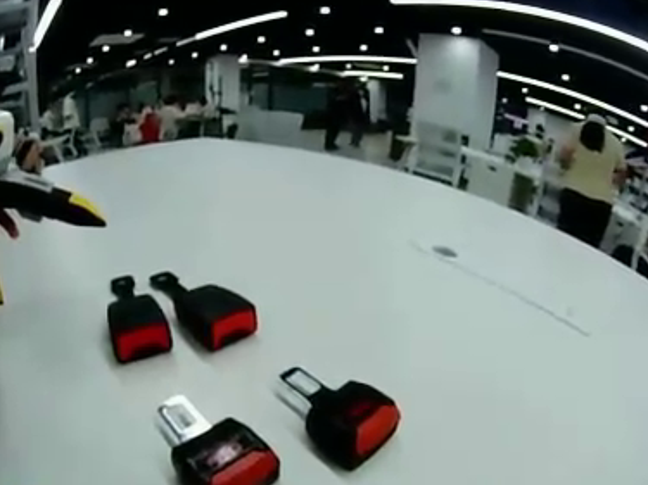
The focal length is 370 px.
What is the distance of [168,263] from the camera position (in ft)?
1.427

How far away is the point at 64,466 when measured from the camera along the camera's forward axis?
15.4 centimetres

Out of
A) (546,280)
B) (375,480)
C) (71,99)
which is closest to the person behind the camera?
(375,480)

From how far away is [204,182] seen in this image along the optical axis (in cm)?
86.3

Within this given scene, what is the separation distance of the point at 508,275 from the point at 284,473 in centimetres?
48.9

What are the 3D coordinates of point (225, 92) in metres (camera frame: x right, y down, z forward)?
(-1.627, -2.798, 6.124)

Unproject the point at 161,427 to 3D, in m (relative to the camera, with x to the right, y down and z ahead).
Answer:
(-0.107, 0.122, 0.204)

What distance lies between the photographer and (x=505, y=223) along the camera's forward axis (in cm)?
86.5

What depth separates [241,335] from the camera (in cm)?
29.6

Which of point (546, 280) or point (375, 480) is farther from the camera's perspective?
point (546, 280)

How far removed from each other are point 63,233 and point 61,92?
637.4cm

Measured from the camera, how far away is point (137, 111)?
5.561 meters

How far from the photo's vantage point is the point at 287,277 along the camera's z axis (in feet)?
1.410

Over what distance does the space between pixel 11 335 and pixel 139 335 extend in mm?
163

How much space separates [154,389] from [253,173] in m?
0.813

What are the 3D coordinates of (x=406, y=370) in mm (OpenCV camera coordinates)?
(74, 106, 298)

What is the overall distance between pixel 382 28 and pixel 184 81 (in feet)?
11.765

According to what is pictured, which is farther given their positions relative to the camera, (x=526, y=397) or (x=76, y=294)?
(x=76, y=294)

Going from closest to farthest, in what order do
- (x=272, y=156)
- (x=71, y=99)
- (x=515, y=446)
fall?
(x=515, y=446) < (x=272, y=156) < (x=71, y=99)

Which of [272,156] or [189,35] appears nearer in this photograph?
[272,156]

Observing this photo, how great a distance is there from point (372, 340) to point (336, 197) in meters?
0.521

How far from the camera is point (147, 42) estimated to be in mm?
5437

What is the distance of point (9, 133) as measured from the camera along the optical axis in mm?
239
